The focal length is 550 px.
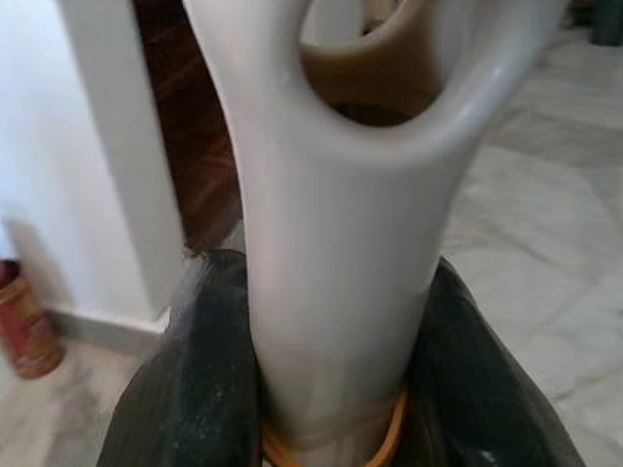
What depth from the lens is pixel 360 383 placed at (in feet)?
0.216

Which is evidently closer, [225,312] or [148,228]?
[225,312]

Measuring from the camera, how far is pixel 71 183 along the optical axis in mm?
846

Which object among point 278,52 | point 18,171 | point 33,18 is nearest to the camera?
point 278,52

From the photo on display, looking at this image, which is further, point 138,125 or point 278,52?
point 138,125

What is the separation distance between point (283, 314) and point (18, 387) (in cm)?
113.9

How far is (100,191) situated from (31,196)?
145mm

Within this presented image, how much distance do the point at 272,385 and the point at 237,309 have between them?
10mm

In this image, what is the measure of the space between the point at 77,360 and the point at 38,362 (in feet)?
0.244

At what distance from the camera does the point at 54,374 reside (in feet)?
3.401

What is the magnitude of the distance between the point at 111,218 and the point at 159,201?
0.098 m

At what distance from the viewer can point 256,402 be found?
0.060 metres

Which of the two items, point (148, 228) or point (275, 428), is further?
point (148, 228)

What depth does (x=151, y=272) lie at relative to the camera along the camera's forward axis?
952 millimetres

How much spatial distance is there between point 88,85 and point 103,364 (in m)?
0.560

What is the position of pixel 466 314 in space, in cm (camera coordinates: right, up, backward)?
(2.0, -1.0, -7.1)

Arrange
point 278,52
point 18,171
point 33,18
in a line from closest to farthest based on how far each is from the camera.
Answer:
1. point 278,52
2. point 33,18
3. point 18,171

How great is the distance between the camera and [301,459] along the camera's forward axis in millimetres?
72

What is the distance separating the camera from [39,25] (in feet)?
2.320

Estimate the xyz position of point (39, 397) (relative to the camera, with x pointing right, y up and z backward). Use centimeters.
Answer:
(-50.7, -30.6, -99.2)

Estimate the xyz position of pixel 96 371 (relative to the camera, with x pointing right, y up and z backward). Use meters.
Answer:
(-0.415, -0.267, -1.036)

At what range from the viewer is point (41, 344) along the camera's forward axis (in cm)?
99.8

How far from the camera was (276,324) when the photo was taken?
0.061 metres
